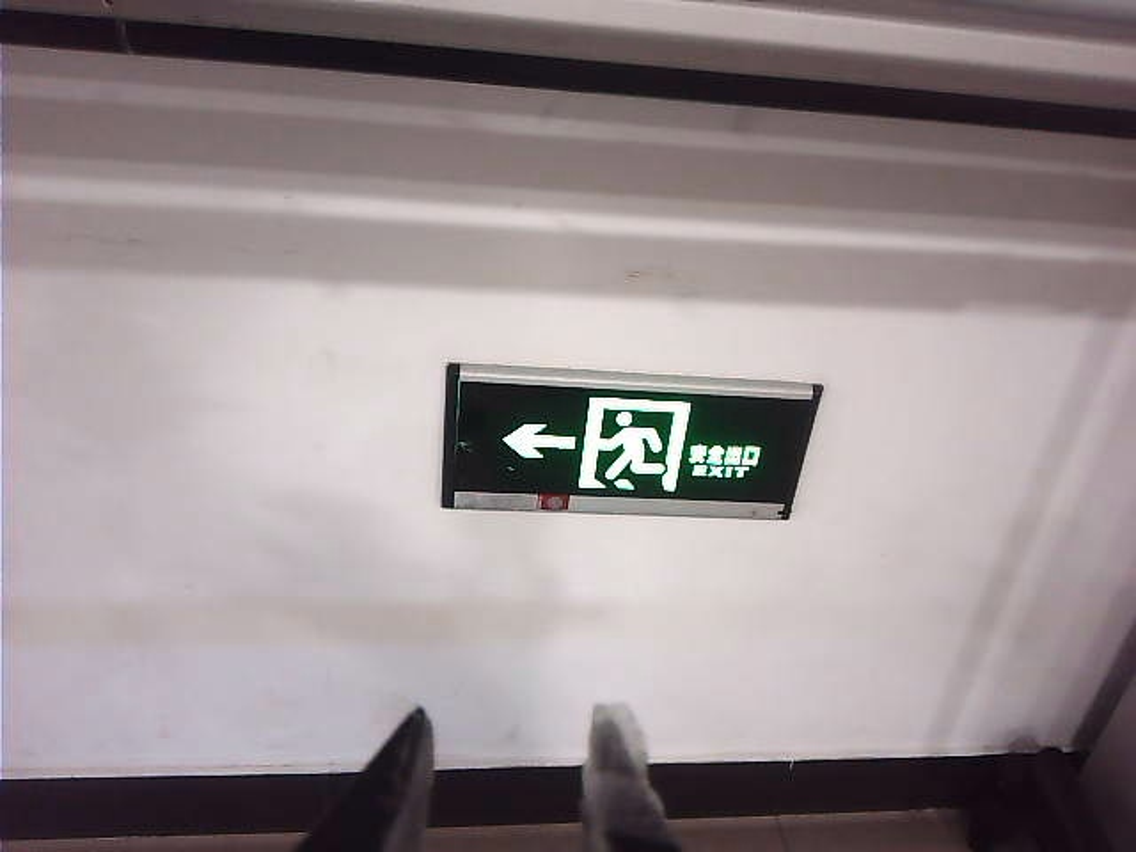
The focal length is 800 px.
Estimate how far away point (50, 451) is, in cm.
76.2
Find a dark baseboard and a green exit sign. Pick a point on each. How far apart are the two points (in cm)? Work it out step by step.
Dark baseboard: at (41, 808), depth ≈ 95.9 cm
Green exit sign: at (538, 439), depth ≈ 79.9 cm
Gap in the image plane ≈ 74.7 cm
Depth gap = 95.9 - 79.9 = 16.0 cm
Total distance = √(gap in the image plane² + depth gap²) = √(74.7² + 16.0²) = 76.4 cm
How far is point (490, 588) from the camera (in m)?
0.886
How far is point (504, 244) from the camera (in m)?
0.714
